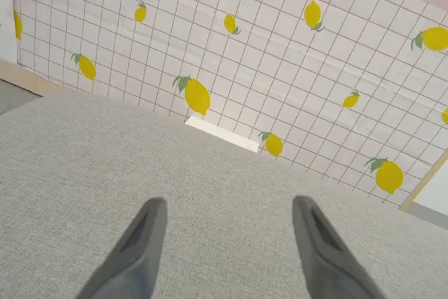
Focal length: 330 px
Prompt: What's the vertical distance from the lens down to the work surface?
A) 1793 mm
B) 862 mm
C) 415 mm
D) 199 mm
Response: D

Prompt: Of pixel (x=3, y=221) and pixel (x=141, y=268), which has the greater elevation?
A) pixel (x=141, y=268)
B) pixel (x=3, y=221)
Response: A

